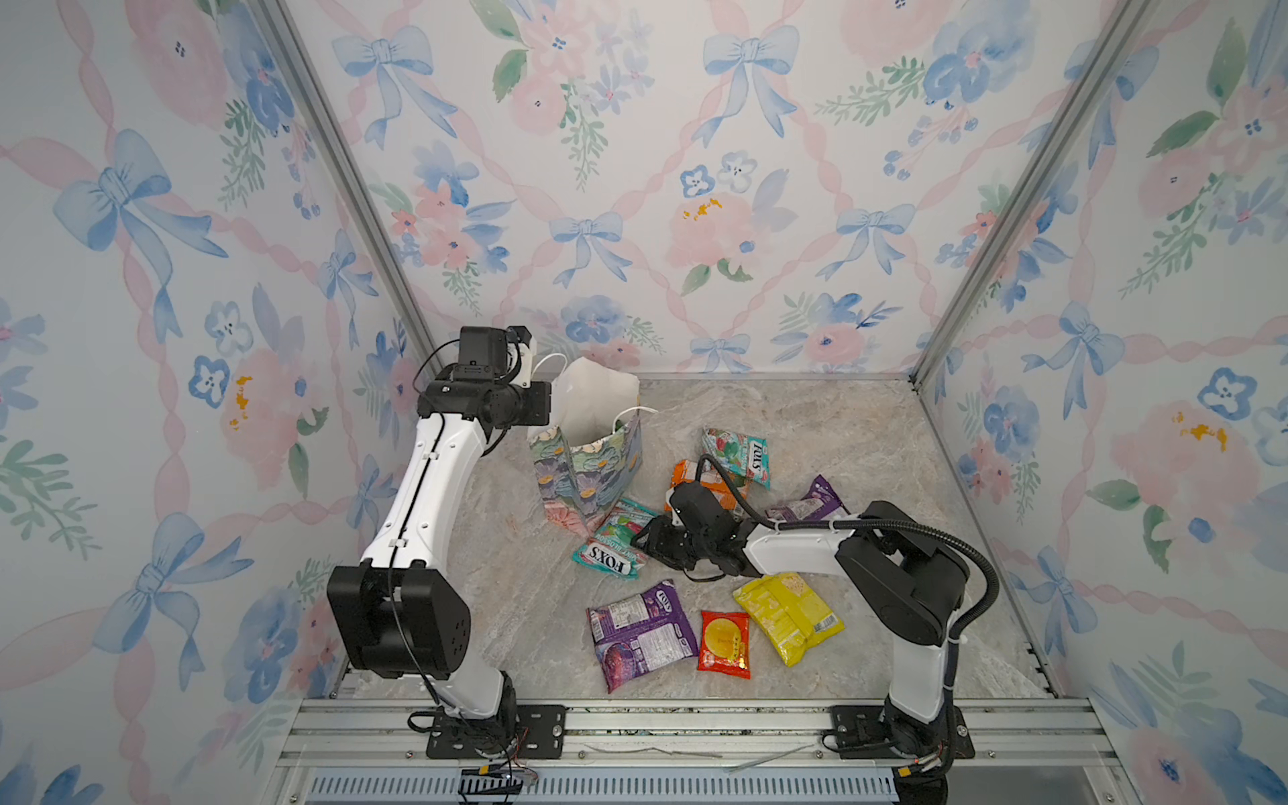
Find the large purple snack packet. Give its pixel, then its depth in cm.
(638, 634), 82.1 cm
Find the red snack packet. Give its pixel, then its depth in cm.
(724, 636), 83.5 cm
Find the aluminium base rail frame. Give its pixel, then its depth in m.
(617, 753), 0.740 m
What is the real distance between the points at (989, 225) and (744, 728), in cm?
101.7
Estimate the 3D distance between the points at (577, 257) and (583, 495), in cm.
49.6
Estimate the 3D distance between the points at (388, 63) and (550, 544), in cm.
82.9
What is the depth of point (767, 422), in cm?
114.9
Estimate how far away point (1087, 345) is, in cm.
79.2
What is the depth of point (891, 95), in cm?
81.0
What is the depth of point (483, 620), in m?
0.864
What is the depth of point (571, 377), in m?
0.893
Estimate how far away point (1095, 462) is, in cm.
77.6
